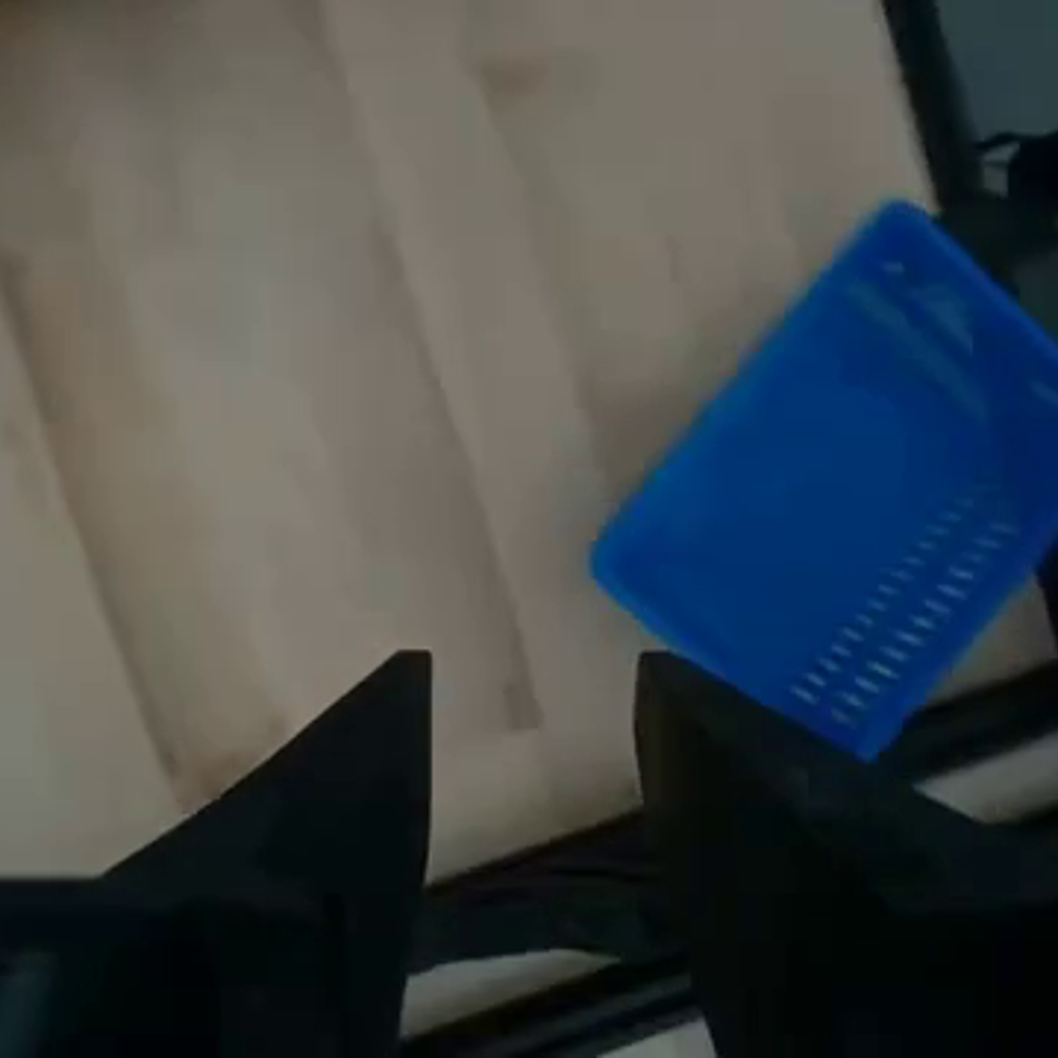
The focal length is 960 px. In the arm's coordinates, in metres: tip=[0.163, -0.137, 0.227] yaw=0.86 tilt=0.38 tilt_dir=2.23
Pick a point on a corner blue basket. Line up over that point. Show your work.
Corner blue basket: at (824, 542)
Where the gripper would land: (441, 607)
Offset right in the image ~ 0.141 m
Offset up in the image ~ 0.024 m
Image right, in the arm's axes = (cos(yaw), sin(yaw)) = (cos(0.86), sin(0.86)) = (0.652, 0.758)
Image up, in the arm's axes = (-sin(yaw), cos(yaw)) = (-0.758, 0.652)
Move = offset right * image right + offset up * image up = 0.141 * (0.652, 0.758) + 0.024 * (-0.758, 0.652) = (0.074, 0.123) m
Goal = tip + move = (0.163, -0.137) + (0.074, 0.123) = (0.237, -0.014) m
Distance to move = sqrt(0.074**2 + 0.123**2) = 0.144 m
Lined up before the move (within 0.02 m)? 0.144 >= 0.02, so no
